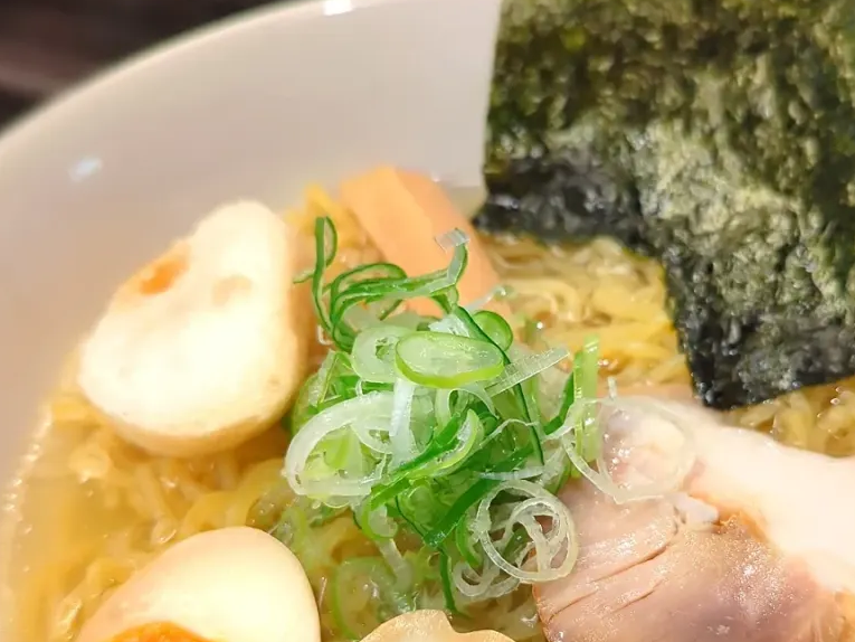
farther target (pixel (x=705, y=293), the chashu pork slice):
Pixel (x=705, y=293)
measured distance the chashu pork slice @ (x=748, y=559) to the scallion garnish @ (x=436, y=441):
6 cm
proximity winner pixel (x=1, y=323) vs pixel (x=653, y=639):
Pixel (x=653, y=639)
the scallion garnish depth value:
24 cm
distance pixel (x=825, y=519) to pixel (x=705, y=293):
6 cm
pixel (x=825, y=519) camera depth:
25 cm
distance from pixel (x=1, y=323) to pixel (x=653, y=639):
14 cm
